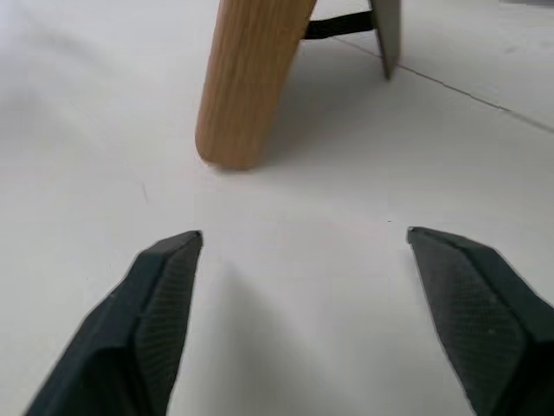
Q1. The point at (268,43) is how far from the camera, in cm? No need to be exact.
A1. I'd estimate 14 centimetres.

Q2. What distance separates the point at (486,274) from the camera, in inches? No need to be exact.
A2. About 3 inches.

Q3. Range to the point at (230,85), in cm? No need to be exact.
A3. Close to 15 centimetres.

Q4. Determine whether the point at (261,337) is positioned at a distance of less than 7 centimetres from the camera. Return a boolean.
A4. false

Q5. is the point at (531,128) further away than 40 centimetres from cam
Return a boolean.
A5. false

